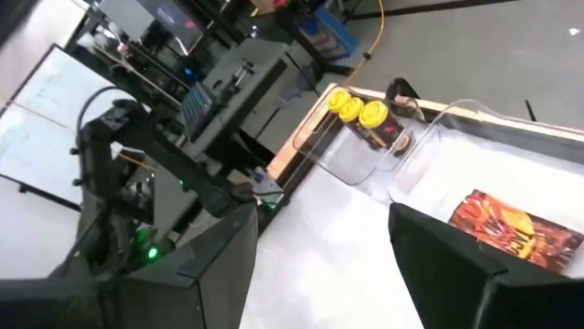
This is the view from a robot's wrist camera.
point (12, 145) to point (30, 31) straight line (metres): 1.02
excess range of point (30, 31) relative to point (102, 226) (metres): 2.29
est. distance point (346, 186) to point (374, 201) (metres): 0.08
camera-to-point (346, 186) distance (metres): 0.62
foreground pick, point (423, 47) vs point (2, 182): point (423, 47)
